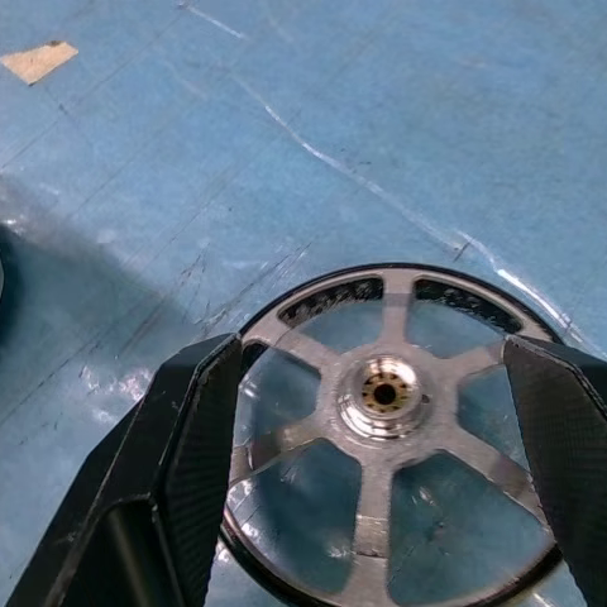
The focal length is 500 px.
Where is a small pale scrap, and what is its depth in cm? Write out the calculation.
Position in the image: (33, 63)
Opposite edges: (11, 71), (77, 52)
Apparent size = √((77 - 11)² + (71 - 52)²) = 69 px
True size ≈ 2.9 cm
Depth = focal length × true size / apparent size = 500 × 2.9 / 69 = 21.0 cm
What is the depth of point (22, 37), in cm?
21.8
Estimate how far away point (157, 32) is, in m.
0.209
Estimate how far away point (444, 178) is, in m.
0.164
